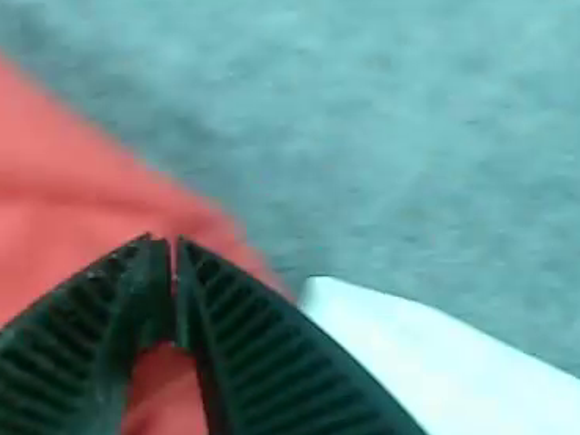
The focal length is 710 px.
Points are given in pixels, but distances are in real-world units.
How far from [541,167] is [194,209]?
8.6cm

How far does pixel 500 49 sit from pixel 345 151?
0.140 ft

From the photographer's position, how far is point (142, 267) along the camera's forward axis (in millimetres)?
122

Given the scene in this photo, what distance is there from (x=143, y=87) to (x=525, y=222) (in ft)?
0.33

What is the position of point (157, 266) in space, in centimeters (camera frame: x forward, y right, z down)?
(12.5, -2.3, 0.9)

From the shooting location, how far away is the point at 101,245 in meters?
0.16

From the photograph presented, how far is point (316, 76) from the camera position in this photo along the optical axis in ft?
0.53

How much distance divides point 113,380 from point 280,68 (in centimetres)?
8.3

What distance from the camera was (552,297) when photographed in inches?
7.75

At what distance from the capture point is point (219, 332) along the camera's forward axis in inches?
4.29

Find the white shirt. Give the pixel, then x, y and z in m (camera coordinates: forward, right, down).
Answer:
[505, 423], at (0.190, 0.053, 0.051)

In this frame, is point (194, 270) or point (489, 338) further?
point (489, 338)

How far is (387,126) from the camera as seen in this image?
171 mm

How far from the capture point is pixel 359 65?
0.539 ft

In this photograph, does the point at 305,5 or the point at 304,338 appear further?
the point at 305,5

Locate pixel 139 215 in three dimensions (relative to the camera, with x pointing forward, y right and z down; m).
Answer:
(0.160, -0.034, 0.000)

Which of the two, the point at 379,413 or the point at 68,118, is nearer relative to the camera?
the point at 379,413

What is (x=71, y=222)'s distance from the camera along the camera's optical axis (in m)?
0.16
